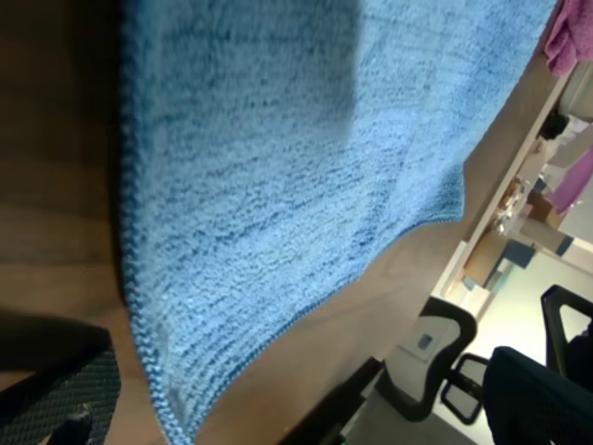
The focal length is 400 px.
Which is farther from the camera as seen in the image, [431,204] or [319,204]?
[431,204]

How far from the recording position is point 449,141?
0.260m

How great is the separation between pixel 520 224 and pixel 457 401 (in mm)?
746

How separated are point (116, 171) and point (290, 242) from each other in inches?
3.19

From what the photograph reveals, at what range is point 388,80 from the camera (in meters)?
0.148

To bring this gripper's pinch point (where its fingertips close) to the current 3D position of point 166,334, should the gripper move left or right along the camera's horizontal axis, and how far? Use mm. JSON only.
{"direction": "left", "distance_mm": 33}

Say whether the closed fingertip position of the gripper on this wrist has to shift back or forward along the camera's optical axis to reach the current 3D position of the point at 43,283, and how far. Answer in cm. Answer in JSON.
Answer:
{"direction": "back", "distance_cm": 2.1}

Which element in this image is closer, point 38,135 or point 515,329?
point 38,135

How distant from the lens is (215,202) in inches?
3.97

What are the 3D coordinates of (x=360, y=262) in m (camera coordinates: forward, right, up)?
(0.225, 0.036, -0.022)

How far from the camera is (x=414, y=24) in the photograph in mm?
143

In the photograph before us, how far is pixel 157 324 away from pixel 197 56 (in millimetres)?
63

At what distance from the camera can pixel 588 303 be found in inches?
10.81

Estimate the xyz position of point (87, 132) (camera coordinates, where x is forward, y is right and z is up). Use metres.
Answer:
(0.067, -0.035, 0.015)

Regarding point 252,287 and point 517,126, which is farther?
point 517,126

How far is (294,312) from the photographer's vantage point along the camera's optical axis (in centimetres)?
18.3

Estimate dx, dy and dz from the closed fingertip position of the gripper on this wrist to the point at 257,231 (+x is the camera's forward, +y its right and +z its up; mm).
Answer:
(30, -11, 31)

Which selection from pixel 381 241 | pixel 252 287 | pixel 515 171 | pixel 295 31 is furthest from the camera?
pixel 515 171

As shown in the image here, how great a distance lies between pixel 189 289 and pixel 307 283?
0.267 ft

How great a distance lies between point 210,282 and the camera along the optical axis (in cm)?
11.5

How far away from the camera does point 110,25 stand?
0.061 meters

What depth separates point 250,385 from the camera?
19.6cm

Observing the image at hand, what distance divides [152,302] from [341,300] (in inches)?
7.26

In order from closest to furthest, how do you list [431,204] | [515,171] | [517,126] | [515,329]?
1. [431,204]
2. [517,126]
3. [515,171]
4. [515,329]

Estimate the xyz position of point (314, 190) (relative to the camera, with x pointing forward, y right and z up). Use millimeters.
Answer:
(143, 6, 11)

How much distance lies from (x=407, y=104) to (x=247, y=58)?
0.342 feet

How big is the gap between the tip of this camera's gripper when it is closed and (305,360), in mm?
178
